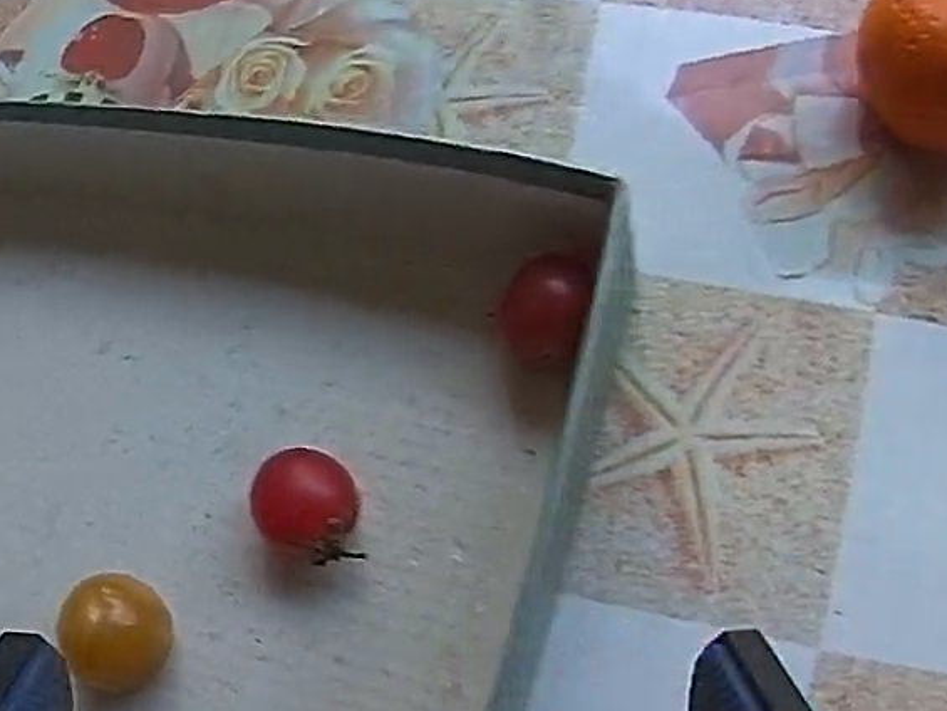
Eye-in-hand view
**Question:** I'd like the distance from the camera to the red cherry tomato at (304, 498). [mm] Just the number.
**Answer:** 181

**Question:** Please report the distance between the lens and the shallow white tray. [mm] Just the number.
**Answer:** 227

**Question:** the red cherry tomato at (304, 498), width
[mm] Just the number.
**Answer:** 20

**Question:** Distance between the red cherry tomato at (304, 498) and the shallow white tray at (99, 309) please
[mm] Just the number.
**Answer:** 77

